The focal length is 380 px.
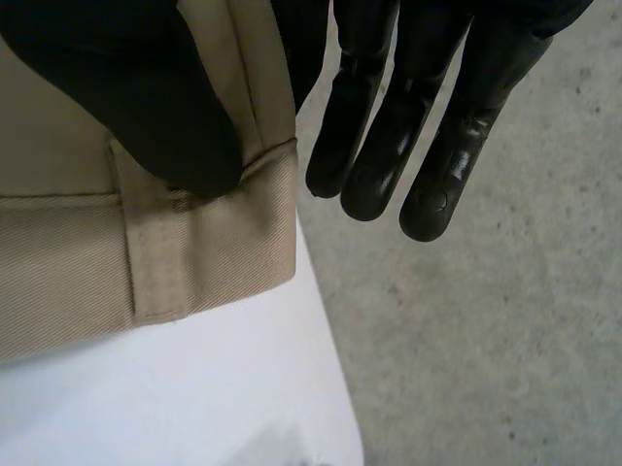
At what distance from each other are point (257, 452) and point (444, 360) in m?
0.34

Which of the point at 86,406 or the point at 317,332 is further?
the point at 317,332

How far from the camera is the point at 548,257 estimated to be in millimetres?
490

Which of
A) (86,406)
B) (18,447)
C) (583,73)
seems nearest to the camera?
(18,447)

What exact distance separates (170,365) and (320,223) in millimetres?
366

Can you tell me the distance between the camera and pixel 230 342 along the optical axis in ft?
0.98

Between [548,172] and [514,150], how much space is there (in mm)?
49

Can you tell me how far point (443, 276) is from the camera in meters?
0.53

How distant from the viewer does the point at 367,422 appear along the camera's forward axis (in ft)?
1.89

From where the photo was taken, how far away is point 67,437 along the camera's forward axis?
0.518 feet

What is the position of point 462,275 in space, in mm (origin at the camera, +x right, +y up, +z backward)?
(210, -62, -521)

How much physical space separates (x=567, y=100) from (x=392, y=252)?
0.29 metres

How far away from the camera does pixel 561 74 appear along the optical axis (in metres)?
0.47

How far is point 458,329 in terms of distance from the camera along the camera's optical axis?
1.732 ft

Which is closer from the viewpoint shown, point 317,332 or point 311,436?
point 311,436

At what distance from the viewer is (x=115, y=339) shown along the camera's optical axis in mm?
194

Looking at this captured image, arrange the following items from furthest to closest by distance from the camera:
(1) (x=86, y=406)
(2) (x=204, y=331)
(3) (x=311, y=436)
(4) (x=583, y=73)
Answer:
(4) (x=583, y=73)
(3) (x=311, y=436)
(2) (x=204, y=331)
(1) (x=86, y=406)

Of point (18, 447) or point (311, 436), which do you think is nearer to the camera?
point (18, 447)

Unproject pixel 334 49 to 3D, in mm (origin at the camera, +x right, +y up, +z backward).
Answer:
(38, 256, -539)

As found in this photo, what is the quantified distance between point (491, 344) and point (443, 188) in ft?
1.59

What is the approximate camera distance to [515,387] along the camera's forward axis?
1.687 feet

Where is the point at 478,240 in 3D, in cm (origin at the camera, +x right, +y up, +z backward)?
(22.9, -1.4, -51.1)

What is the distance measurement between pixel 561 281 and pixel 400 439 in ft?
1.04
